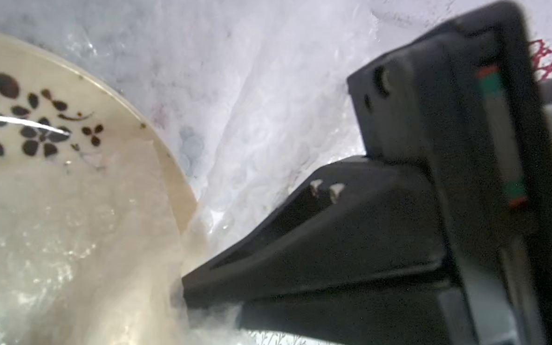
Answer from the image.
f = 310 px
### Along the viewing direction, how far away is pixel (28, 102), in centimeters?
The depth is 9.1 cm.

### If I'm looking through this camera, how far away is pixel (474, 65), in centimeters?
8.0 cm from the camera.

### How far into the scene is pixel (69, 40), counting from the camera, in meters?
0.113 m, roughly.

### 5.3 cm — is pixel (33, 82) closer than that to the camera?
No

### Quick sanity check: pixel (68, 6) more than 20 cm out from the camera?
No

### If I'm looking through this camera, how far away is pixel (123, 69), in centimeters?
The depth is 13.3 cm.

